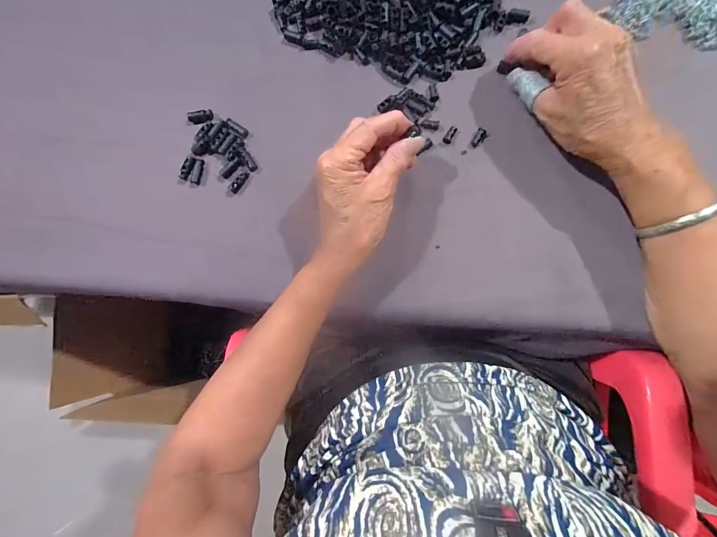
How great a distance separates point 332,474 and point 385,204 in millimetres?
226

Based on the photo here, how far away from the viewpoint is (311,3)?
329 mm

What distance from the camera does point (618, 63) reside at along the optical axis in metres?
0.237

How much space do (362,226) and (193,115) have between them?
0.227 metres

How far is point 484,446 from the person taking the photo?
25.0 centimetres

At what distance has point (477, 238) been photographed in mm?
306

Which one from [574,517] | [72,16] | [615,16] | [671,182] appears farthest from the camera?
[72,16]

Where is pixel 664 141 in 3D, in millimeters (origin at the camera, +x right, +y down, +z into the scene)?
(223, -93, 244)

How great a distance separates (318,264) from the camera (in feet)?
0.871

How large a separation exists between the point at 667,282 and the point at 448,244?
0.557ft

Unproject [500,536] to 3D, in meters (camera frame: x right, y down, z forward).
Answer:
(0.079, 0.149, 0.186)

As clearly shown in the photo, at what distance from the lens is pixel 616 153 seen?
0.814 ft

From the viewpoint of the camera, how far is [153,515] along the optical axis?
24.4 centimetres

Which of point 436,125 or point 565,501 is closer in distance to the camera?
point 565,501

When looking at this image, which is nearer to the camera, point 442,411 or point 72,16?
point 442,411

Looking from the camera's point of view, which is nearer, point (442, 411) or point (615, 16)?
point (442, 411)

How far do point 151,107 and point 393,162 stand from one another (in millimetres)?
574

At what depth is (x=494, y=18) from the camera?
319mm

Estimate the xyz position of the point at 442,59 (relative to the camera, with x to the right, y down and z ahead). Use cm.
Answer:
(8.0, -19.9, 31.8)

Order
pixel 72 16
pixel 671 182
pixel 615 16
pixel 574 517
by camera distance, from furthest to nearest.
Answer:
pixel 72 16
pixel 615 16
pixel 671 182
pixel 574 517

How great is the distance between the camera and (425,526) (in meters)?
0.191

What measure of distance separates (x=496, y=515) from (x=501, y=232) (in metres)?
0.213
